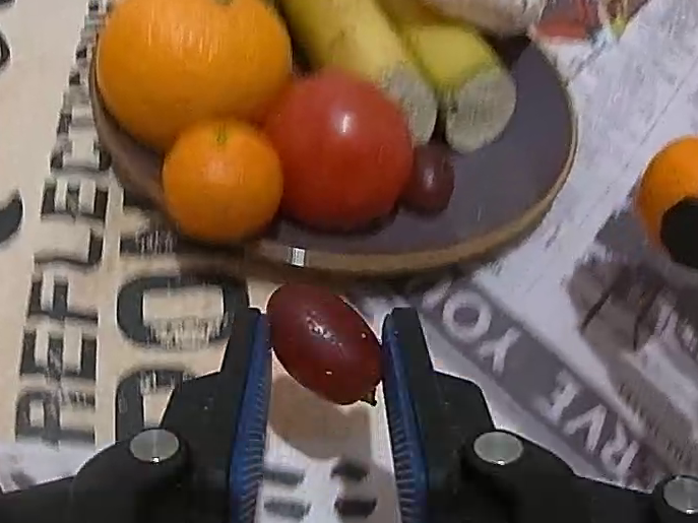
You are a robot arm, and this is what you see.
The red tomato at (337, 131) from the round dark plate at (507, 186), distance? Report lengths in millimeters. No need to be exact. 75mm
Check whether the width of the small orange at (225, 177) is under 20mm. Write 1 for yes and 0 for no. 0
